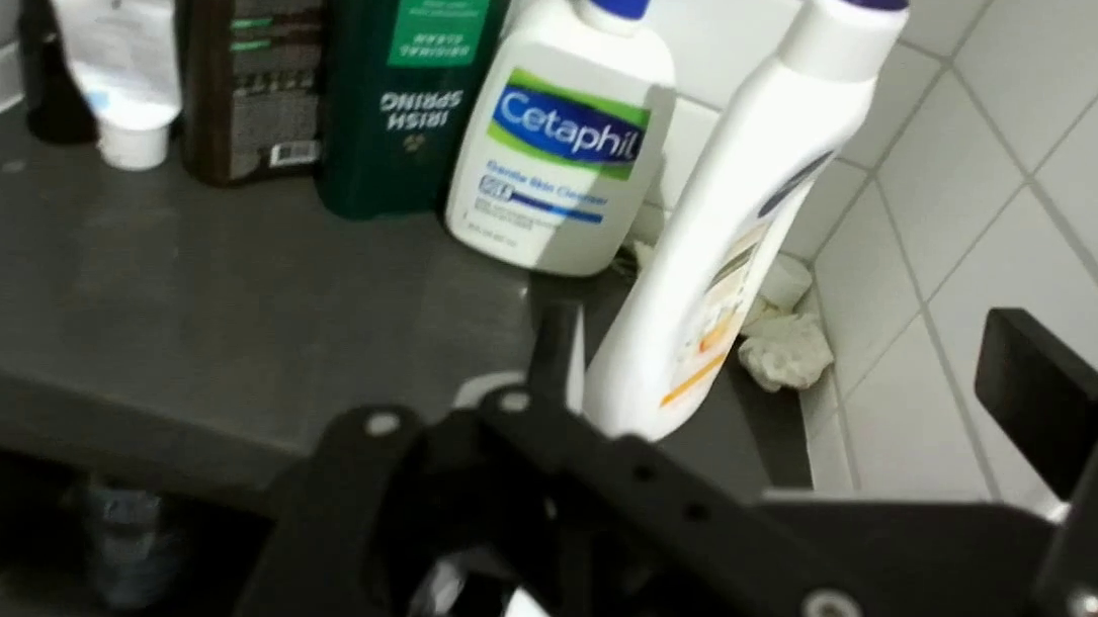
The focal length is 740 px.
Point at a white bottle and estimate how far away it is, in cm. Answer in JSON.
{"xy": [560, 157], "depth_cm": 38.2}
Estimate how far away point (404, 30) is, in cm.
33.8
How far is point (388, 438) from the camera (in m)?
0.104
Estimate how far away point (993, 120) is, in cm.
34.3
